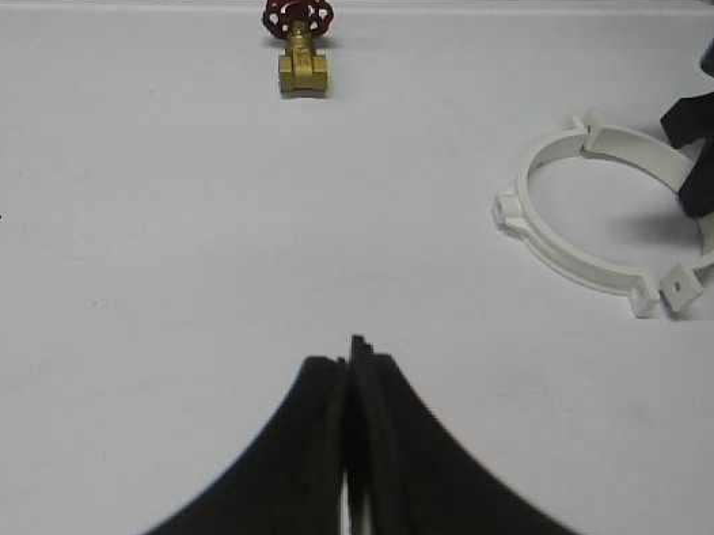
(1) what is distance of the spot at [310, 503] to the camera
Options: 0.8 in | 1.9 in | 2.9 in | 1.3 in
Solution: 2.9 in
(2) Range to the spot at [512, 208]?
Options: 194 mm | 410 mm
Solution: 410 mm
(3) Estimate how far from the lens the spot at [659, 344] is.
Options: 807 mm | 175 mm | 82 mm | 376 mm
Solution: 376 mm
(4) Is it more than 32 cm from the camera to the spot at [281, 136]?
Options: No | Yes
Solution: Yes
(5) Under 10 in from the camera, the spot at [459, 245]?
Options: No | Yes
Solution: No
